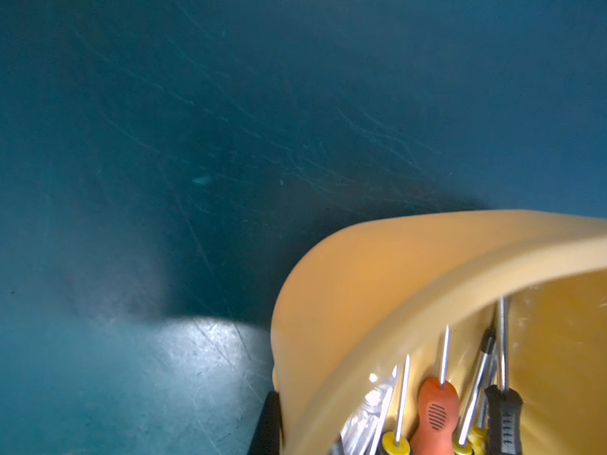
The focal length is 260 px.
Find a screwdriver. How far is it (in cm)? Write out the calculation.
Location: (438, 395)
Endpoints: (419, 391), (457, 394)
Size in pixels = sqrt((457 - 419)^2 + (394 - 391)^2) = 38 px
Real size: about 1.8 cm
Distance from the camera = focal length * real size / size in pixels = 260 * 1.8 / 38 = 12.3 cm
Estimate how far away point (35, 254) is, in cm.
8.4
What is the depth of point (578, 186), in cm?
12.7
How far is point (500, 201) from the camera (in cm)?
11.9
